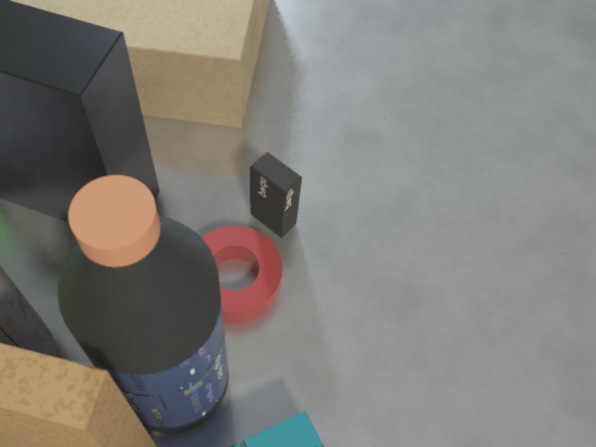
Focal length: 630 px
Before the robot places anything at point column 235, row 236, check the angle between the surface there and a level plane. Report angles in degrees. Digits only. 0
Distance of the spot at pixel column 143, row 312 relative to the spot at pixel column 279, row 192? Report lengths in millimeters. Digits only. 168
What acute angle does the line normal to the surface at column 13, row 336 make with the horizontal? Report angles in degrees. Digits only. 0
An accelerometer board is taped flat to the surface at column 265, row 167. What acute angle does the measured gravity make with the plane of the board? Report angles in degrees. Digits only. 89
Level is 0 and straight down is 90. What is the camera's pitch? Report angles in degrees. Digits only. 59
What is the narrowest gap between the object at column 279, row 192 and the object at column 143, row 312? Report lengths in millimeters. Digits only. 85
